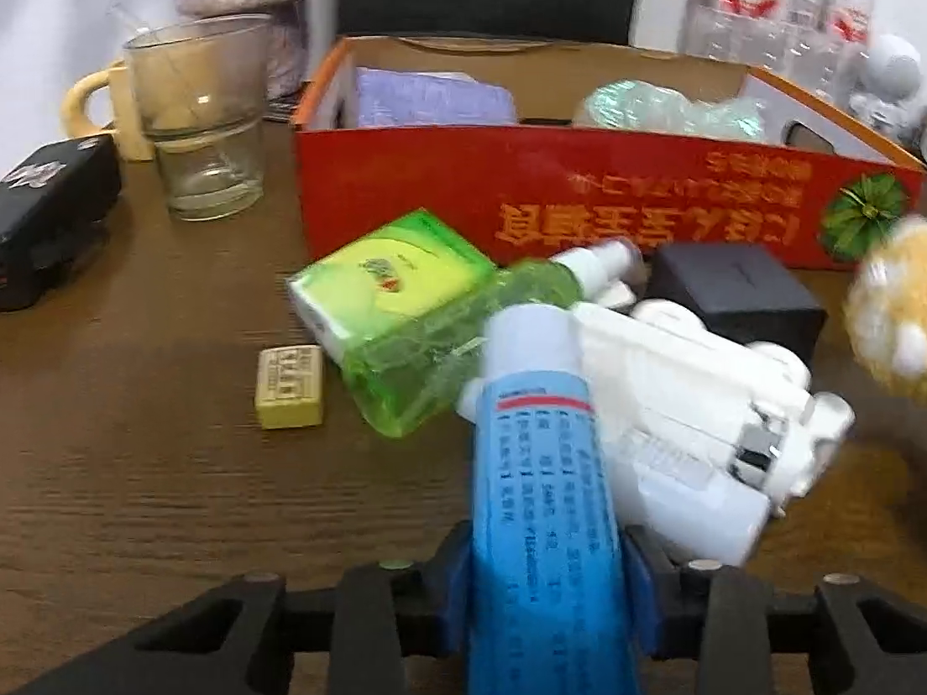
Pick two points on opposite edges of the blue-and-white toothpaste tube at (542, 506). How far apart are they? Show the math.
Actual size ≈ 3.0 cm
Edges: (473, 506), (611, 506)
Apparent size = 611 - 473 = 138 px
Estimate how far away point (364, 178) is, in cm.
23.9
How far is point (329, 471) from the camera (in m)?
0.186
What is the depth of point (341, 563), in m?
0.161
